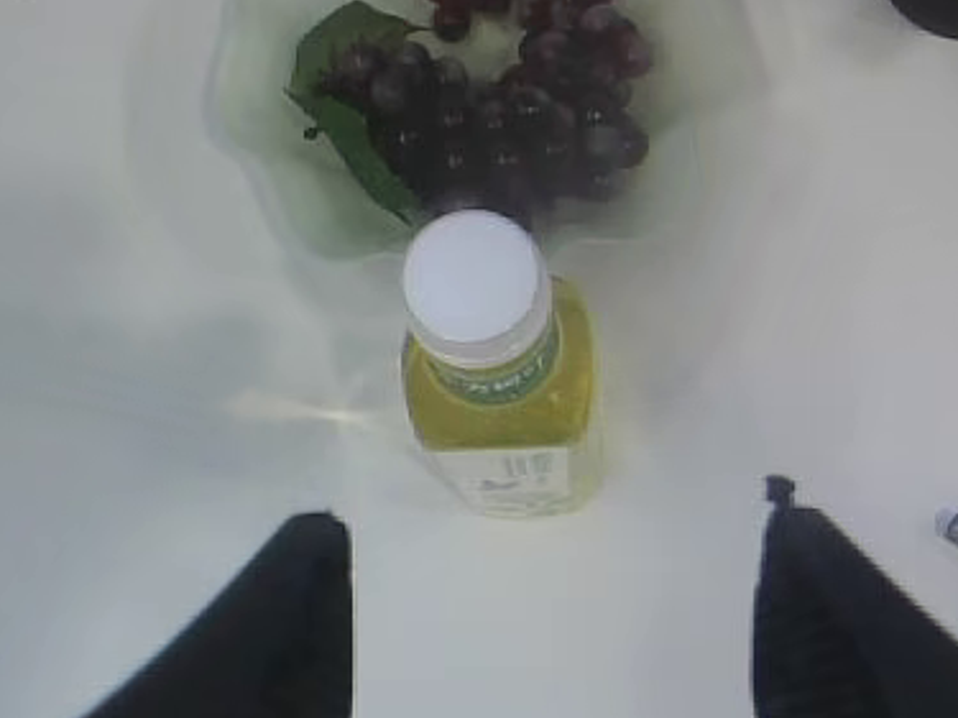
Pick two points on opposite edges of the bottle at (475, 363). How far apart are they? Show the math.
Physical size ≈ 6.0 cm
Edges: (402, 368), (593, 357)
Size in the image = √((593 − 402)² + (368 − 357)²) = 191 px
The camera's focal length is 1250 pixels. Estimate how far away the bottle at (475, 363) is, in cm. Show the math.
Distance = focal length × physical size / size in the image = 1250 × 6.0 / 191 = 39.3 cm
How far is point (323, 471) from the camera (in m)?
0.526
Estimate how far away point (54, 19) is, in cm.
62.1
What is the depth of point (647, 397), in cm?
52.6
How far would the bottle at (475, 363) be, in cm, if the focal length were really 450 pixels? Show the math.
Distance = focal length × physical size / size in the image = 450 × 6.0 / 191 = 14.1 cm
